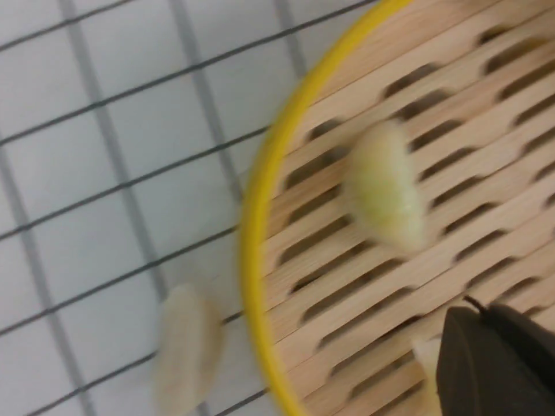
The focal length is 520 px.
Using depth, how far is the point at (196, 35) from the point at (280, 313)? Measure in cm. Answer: About 13.8 centimetres.
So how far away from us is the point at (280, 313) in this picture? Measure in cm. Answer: About 22.0 centimetres.
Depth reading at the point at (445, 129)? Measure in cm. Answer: About 23.6 centimetres.
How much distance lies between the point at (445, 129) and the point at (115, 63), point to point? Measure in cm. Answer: About 15.6 centimetres.
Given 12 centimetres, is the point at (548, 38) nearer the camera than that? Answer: No.
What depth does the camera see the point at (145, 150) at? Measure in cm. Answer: About 25.0 centimetres.
